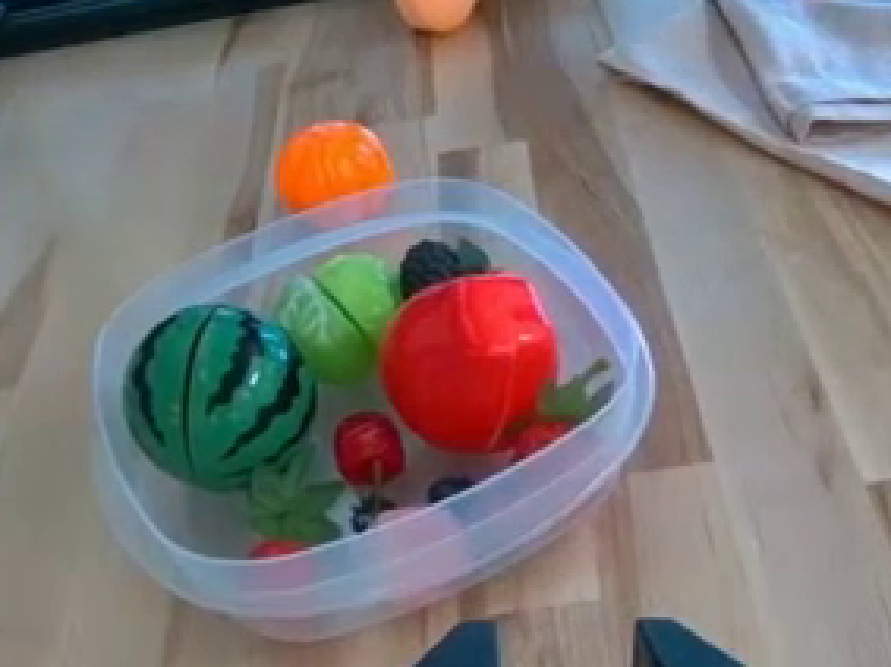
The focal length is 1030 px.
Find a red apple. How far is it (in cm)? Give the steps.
Position in the image: (470, 363)
Opposite edges: (470, 269), (470, 454)
Size in the image = 454 − 269 = 185 px
Actual size ≈ 5.7 cm
Distance = focal length × actual size ÷ size in the image = 1030 × 5.7 ÷ 185 = 31.7 cm
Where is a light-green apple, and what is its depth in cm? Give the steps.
Position in the image: (344, 319)
Opposite edges: (315, 374), (353, 254)
Size in the image = √((353 − 315)² + (374 − 254)²) = 126 px
Actual size ≈ 4.2 cm
Distance = focal length × actual size ÷ size in the image = 1030 × 4.2 ÷ 126 = 34.3 cm
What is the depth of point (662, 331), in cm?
37.9
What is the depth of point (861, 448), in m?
0.33
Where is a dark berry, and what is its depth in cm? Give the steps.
Position in the image: (448, 259)
Opposite edges: (397, 275), (480, 247)
Size in the image = √((480 − 397)² + (275 − 247)²) = 88 px
Actual size ≈ 3.0 cm
Distance = focal length × actual size ÷ size in the image = 1030 × 3.0 ÷ 88 = 35.1 cm
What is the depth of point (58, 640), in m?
0.32
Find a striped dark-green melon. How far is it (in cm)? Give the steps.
Position in the image: (228, 388)
Opposite edges: (136, 443), (296, 350)
Size in the image = √((296 − 136)² + (443 − 350)²) = 185 px
Actual size ≈ 5.6 cm
Distance = focal length × actual size ÷ size in the image = 1030 × 5.6 ÷ 185 = 31.2 cm
